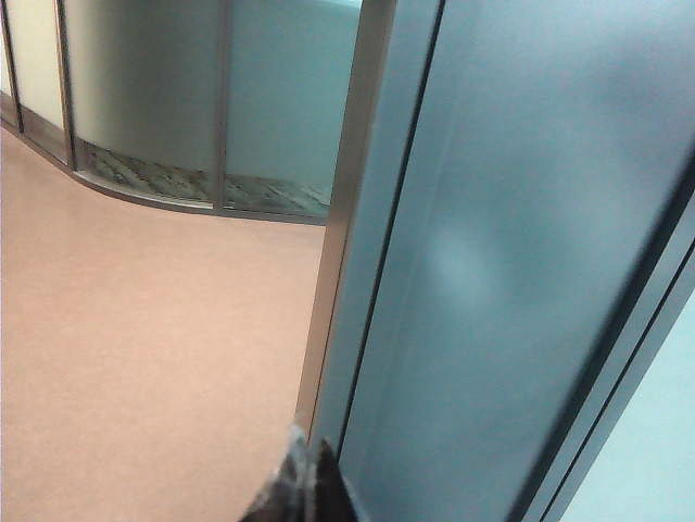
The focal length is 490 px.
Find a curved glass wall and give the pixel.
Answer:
(163, 97)

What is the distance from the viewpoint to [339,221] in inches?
14.67

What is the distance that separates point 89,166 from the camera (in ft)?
9.230

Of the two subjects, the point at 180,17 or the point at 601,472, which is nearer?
the point at 601,472

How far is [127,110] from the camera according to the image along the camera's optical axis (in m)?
2.563

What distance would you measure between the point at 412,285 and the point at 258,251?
221.5cm

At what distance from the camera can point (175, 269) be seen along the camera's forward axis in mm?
2235

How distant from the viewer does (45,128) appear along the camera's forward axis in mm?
2936

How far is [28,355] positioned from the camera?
1626 millimetres

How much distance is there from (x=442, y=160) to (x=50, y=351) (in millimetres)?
1747

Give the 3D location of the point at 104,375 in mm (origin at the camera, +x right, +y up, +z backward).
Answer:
(-819, -369, -1612)

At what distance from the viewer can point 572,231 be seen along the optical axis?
38.6cm

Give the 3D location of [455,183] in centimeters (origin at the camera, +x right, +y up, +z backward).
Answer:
(6.8, 5.5, -34.1)

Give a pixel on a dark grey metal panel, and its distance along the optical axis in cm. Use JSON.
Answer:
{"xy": [510, 239], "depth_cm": 37.8}

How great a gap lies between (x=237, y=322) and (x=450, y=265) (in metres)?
1.713

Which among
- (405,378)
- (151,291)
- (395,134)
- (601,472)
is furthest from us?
(151,291)

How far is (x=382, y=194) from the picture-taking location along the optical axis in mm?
330

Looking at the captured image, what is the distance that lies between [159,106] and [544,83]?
2.572m

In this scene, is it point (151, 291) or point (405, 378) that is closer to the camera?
point (405, 378)
